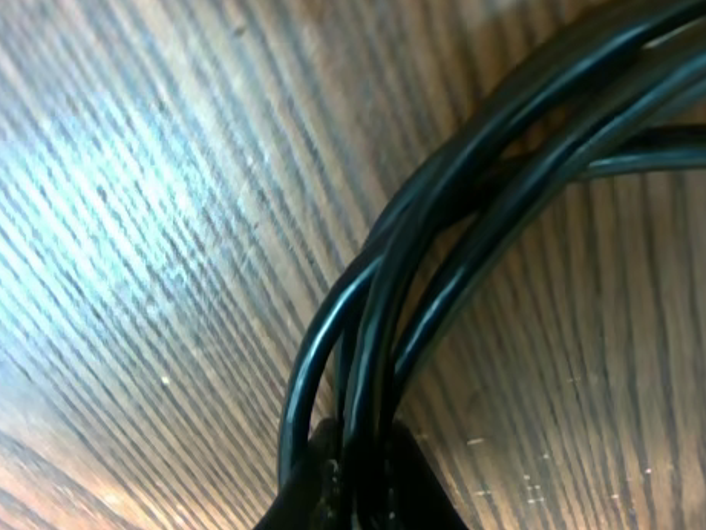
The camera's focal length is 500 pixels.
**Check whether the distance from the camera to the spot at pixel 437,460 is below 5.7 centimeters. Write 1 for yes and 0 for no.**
0

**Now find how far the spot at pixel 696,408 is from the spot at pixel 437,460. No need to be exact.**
5 centimeters

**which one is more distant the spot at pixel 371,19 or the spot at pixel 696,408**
The spot at pixel 696,408

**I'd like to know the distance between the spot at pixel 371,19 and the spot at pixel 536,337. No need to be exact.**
6 centimeters

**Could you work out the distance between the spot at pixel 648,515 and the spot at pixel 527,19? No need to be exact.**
10 centimeters

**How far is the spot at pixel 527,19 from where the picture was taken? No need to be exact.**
6 centimeters

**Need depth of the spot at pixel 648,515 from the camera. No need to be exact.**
10 centimeters

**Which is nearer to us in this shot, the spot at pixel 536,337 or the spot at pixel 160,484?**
The spot at pixel 536,337

